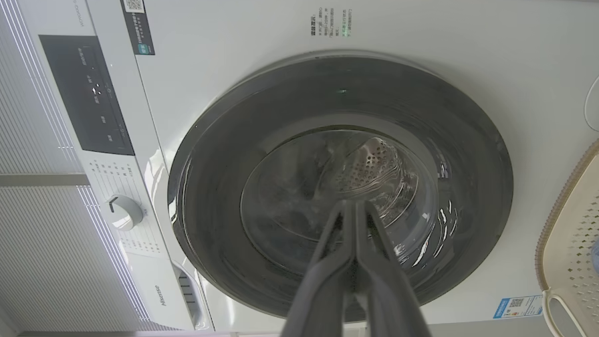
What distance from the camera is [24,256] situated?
2.110 metres

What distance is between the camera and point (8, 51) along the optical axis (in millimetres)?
1539

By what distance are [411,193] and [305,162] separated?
0.182 m

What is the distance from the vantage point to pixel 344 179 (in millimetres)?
520

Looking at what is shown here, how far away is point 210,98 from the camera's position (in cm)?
43.0

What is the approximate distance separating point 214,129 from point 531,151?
16.98 inches

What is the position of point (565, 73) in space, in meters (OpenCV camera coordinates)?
(0.340, -0.124, 0.380)

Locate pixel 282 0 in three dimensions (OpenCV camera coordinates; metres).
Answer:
(-0.018, -0.182, 0.369)

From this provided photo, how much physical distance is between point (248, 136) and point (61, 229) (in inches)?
81.32

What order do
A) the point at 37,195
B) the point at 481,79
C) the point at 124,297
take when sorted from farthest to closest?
the point at 124,297 → the point at 37,195 → the point at 481,79

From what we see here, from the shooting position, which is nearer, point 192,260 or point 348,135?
point 348,135

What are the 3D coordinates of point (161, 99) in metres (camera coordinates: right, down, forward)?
(-0.169, -0.084, 0.435)

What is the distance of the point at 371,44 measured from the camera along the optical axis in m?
0.383

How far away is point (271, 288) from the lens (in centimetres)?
56.4

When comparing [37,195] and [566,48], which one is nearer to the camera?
[566,48]

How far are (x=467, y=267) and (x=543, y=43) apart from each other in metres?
0.346

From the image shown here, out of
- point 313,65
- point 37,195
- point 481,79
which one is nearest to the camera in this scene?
point 313,65

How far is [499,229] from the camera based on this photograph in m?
0.453

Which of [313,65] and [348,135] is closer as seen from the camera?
[313,65]

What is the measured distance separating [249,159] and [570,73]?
0.429 m

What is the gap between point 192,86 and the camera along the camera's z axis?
1.392ft

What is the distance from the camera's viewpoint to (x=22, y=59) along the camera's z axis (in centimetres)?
154.4

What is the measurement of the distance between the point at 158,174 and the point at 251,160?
0.482ft
